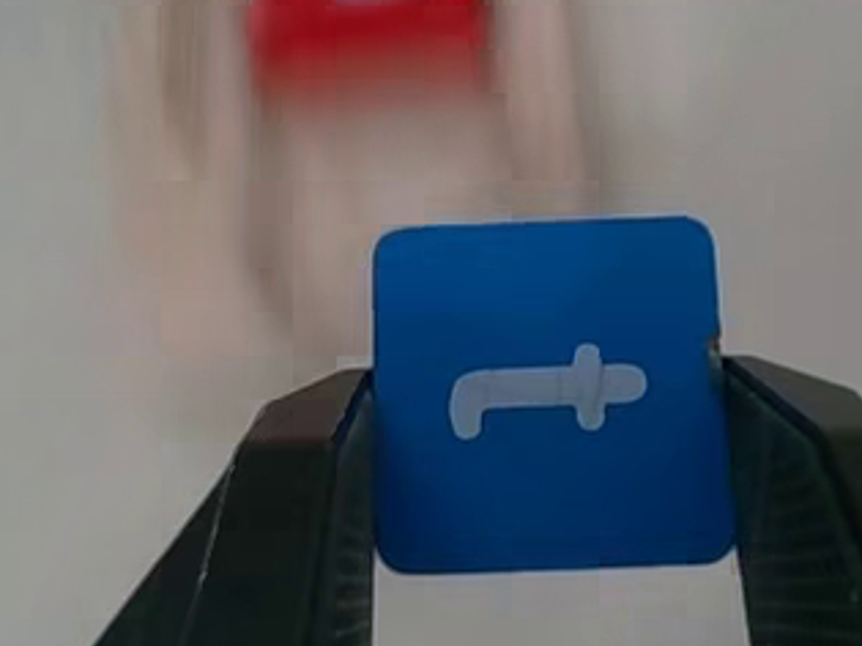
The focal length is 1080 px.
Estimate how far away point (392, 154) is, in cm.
15.9
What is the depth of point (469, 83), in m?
0.161
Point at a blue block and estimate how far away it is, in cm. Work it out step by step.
Location: (545, 392)
Edges: (546, 222), (555, 566)
Size in the image = √((555 - 546)² + (566 - 222)²) = 344 px
Physical size ≈ 3.2 cm
Depth = focal length · physical size / size in the image = 1080 · 3.2 / 344 = 10.0 cm
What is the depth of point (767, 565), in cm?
8.4
